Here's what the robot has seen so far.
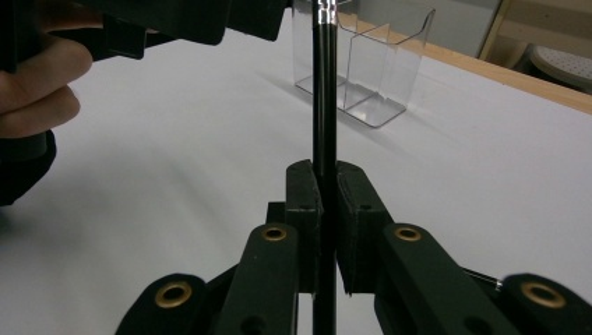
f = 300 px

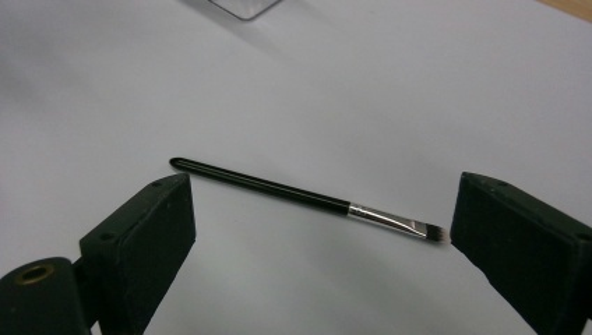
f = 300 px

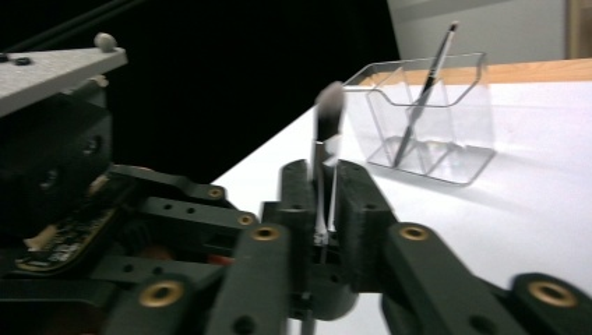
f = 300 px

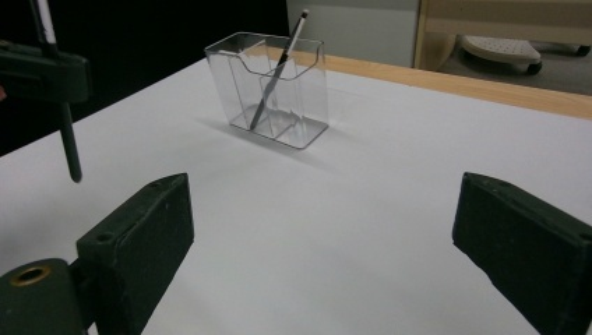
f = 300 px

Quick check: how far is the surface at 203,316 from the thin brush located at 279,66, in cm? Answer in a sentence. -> The surface at 203,316 and the thin brush located at 279,66 sit about 25.1 centimetres from each other.
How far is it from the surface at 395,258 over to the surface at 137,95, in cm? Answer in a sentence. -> Between the surface at 395,258 and the surface at 137,95, the distance is 48.7 centimetres.
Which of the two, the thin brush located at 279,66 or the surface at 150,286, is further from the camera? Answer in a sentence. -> Of the thin brush located at 279,66 and the surface at 150,286, the camera is farther from the thin brush located at 279,66.
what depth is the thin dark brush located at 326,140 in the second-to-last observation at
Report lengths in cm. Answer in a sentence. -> The distance between the camera and the thin dark brush located at 326,140 in the second-to-last observation comes out to 8.7 centimetres.
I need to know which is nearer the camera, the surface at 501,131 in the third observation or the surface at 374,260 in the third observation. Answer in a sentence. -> Weighing the surface at 501,131 in the third observation against the surface at 374,260 in the third observation for camera distance, the nearer is the surface at 374,260 in the third observation.
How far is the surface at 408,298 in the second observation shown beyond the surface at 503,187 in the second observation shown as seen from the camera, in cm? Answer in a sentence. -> The depth offset of the surface at 408,298 in the second observation shown relative to the surface at 503,187 in the second observation shown is 6.0 centimetres.
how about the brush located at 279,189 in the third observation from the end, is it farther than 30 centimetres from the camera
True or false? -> False.
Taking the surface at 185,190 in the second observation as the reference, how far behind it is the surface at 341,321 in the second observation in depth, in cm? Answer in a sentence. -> Relative to the camera, the surface at 341,321 in the second observation is deeper than the surface at 185,190 in the second observation by 4.8 centimetres.
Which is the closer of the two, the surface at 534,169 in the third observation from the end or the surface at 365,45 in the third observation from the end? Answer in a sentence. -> Of the surface at 365,45 in the third observation from the end and the surface at 534,169 in the third observation from the end, the one nearer the lens is the surface at 534,169 in the third observation from the end.
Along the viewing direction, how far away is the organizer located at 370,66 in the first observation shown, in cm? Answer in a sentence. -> Looking through the camera, the organizer located at 370,66 in the first observation shown is about 26.8 centimetres away.
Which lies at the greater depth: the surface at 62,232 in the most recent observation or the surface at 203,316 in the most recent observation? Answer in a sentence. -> Depth comparison of the surface at 62,232 in the most recent observation and the surface at 203,316 in the most recent observation: the farther is the surface at 62,232 in the most recent observation.
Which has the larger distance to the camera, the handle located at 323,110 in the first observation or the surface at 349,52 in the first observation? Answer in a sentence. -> Of the handle located at 323,110 in the first observation and the surface at 349,52 in the first observation, the one farther from the camera is the surface at 349,52 in the first observation.
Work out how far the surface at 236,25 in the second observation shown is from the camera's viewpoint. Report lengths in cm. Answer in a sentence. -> The surface at 236,25 in the second observation shown has a depth from the camera of 23.5 centimetres.
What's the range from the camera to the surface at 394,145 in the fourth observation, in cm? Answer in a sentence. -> The distance between the lens and the surface at 394,145 in the fourth observation is 32.6 centimetres.
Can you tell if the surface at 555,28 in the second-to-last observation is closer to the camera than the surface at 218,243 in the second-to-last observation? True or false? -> False.
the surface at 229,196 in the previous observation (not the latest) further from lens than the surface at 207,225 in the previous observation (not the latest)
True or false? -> True.
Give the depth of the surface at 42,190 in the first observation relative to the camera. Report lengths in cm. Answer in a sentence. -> The surface at 42,190 in the first observation is at a depth of 25.1 centimetres.
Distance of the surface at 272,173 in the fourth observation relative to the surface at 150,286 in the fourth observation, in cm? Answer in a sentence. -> The Euclidean distance from the surface at 150,286 in the fourth observation to the surface at 272,173 in the fourth observation measures 24.9 centimetres.
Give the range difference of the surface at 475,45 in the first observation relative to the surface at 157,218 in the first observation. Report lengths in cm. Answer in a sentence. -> Taking the surface at 157,218 in the first observation as the reference, the surface at 475,45 in the first observation is farther away by 106.6 centimetres.
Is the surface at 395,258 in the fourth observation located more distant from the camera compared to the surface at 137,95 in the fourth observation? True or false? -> False.
